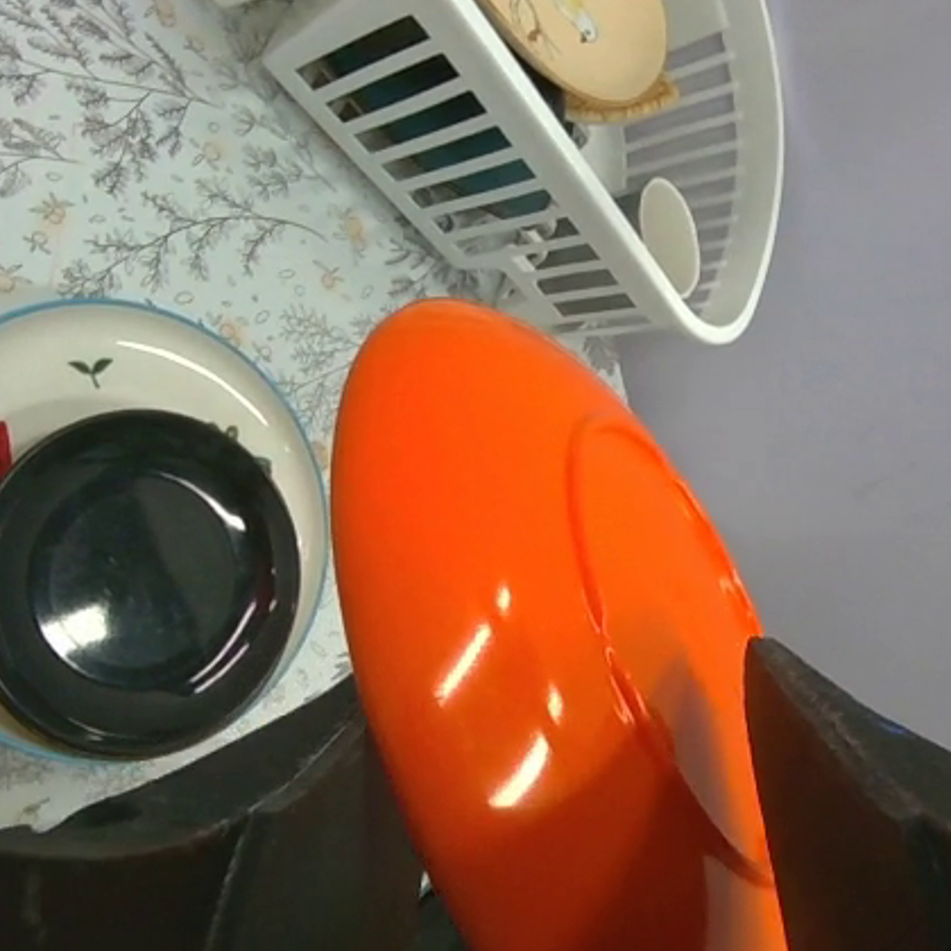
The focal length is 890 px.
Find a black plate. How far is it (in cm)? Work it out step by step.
Position in the image: (130, 573)
Edges: (7, 707), (254, 461)
Span in the image = √((254 - 7)² + (707 - 461)²) = 349 px
Actual span ≈ 14.6 cm
Distance = focal length · actual span / span in the image = 890 · 14.6 / 349 = 37.2 cm
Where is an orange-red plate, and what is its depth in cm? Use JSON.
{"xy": [553, 619], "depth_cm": 11.4}
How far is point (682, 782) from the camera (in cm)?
12.5
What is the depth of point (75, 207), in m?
0.404
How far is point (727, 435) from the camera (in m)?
0.793
